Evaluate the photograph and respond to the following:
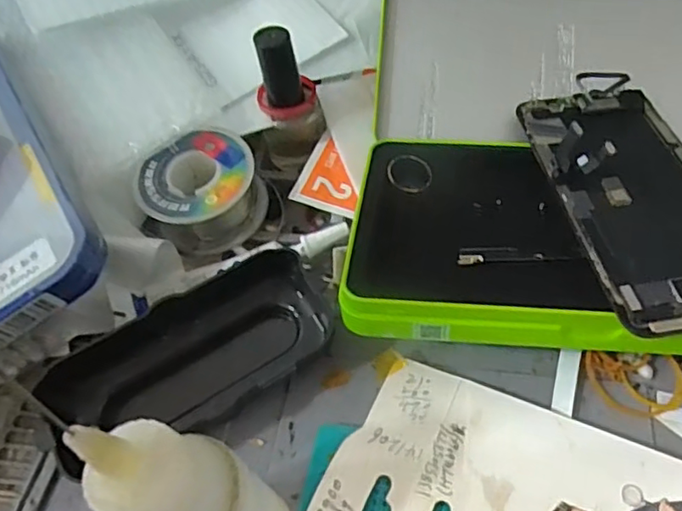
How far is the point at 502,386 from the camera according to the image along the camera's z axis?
9.78 inches

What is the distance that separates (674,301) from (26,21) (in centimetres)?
33.0

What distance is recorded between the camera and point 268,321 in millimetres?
277

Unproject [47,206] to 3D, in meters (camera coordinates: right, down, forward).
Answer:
(-0.113, -0.020, 0.255)

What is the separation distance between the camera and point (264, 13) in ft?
1.103

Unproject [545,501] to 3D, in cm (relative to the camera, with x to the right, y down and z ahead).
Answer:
(7.5, 9.0, 21.3)

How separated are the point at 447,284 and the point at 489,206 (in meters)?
0.051

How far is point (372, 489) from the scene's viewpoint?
22.5 cm

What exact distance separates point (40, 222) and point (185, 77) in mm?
103

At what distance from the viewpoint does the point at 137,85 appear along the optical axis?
12.08 inches

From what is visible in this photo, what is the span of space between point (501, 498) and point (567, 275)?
0.288 feet

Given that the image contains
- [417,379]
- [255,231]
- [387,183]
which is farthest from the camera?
[255,231]

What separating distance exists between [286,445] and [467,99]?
188 mm

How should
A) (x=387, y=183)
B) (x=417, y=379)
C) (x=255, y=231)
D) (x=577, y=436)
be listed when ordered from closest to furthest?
(x=577, y=436) < (x=417, y=379) < (x=387, y=183) < (x=255, y=231)

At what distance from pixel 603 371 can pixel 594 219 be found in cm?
6.6

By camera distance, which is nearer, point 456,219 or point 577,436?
point 577,436

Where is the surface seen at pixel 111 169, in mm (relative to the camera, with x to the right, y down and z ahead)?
(-103, -40, 291)

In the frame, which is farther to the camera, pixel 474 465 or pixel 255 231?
pixel 255 231

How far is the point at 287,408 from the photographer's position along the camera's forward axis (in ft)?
0.841

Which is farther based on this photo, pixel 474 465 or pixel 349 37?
pixel 349 37

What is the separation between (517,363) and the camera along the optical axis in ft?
0.837

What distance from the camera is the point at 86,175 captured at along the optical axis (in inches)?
11.36

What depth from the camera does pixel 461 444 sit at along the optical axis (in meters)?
0.231
